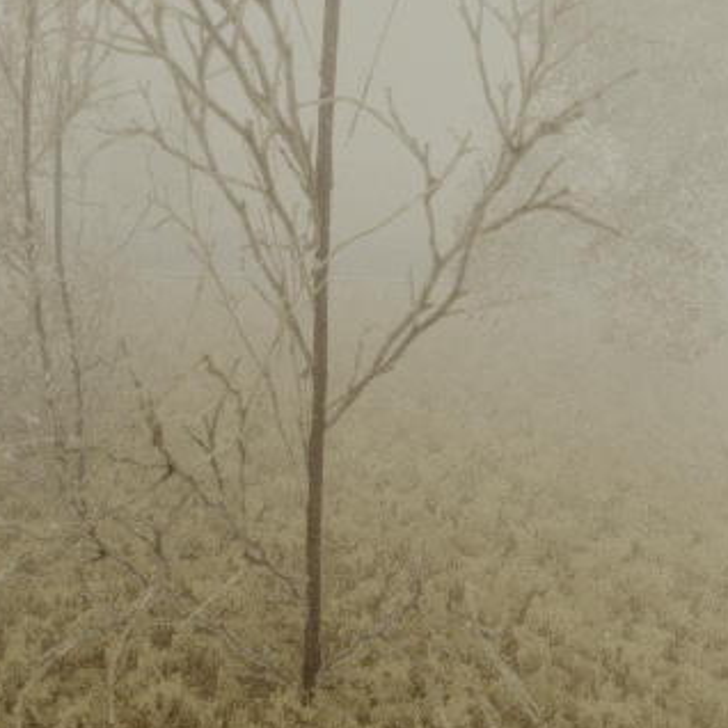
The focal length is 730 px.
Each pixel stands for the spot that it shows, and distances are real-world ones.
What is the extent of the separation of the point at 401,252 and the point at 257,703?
73.9ft

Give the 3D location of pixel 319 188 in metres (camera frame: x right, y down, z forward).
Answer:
(-0.37, -1.53, 6.69)

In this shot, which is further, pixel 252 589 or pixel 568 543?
pixel 568 543

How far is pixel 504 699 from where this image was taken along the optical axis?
8723 mm

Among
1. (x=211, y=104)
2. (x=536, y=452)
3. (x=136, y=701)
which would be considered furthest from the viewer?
(x=536, y=452)

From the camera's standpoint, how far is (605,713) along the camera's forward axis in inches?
345

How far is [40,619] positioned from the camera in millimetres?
9325

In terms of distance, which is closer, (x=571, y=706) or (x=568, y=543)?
(x=571, y=706)

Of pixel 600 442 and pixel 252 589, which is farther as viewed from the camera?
pixel 600 442

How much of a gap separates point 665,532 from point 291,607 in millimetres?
7112

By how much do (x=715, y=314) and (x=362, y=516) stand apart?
982 centimetres

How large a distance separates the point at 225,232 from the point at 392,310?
10.9 m

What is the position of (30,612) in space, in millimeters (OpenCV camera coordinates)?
(-4221, 3213, 9465)

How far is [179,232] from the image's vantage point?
2949 centimetres

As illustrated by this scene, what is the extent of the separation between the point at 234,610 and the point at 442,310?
17.0ft

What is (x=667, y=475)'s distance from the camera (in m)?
14.2

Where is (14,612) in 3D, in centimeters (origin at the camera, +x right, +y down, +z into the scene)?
(-439, 319, 941)

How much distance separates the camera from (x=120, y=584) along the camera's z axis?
33.0 ft

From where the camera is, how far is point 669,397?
60.2ft

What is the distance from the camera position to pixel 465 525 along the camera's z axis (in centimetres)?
1195

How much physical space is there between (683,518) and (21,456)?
36.5 ft

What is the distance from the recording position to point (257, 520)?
12.2 m

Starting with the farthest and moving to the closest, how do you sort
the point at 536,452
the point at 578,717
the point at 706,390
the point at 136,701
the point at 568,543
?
the point at 706,390 > the point at 536,452 > the point at 568,543 > the point at 578,717 > the point at 136,701
